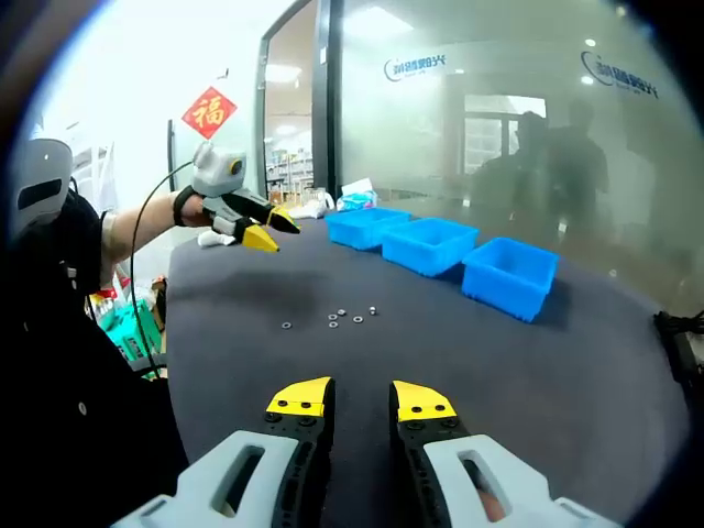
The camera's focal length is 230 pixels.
Need depth of the point at (421,336) from the camera. In centimeters, please. A rough figure will do. -> 22 centimeters
distance camera the point at (370,305)
In centimeters, please. A rough figure will do. -> 28 centimeters
Estimate the distance between the camera and the point at (451,132). In centimeters, please. A rough figure will do. -> 53 centimeters
